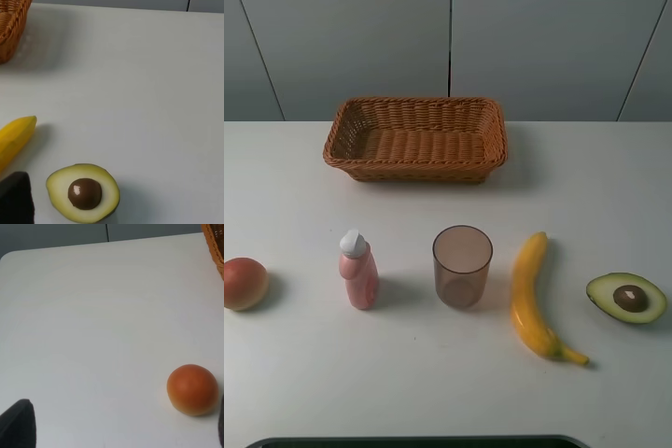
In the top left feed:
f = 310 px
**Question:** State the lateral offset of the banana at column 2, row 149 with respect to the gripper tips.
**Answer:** Left by 16.4 centimeters

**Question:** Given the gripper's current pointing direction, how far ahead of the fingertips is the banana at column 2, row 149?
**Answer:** 23.6 centimeters

